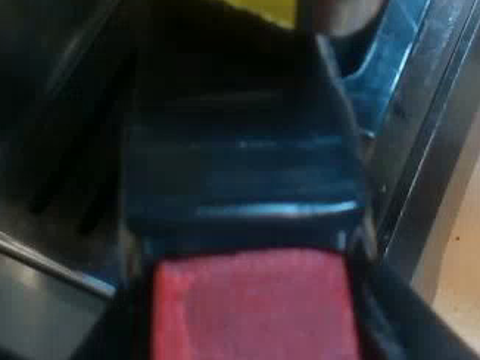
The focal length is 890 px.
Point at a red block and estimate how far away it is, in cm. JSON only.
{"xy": [253, 337], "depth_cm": 8.5}
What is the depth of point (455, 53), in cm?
29.0
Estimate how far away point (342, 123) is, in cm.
9.5
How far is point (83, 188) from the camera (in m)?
0.265
